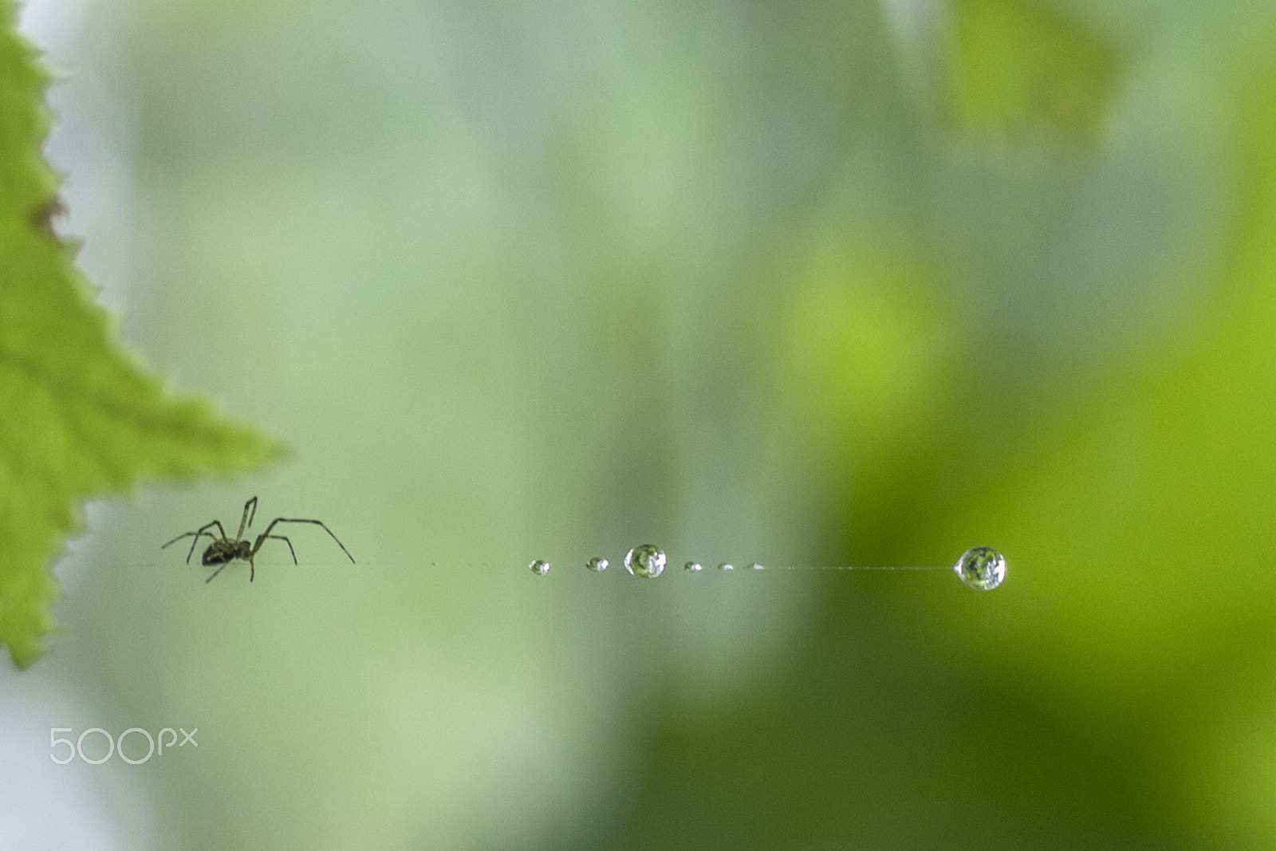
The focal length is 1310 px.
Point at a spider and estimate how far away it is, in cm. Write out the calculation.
Pixel: (242, 545)
Opposite edges: (159, 548), (333, 535)
Size in pixels = sqrt((333 - 159)**2 + (548 - 535)**2) = 174 px
Real size ~ 1.2 cm
Distance = focal length * real size / size in pixels = 1310 * 1.2 / 174 = 9.0 cm
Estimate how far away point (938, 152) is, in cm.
11.8
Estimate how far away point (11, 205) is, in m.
0.043
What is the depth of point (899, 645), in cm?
11.5
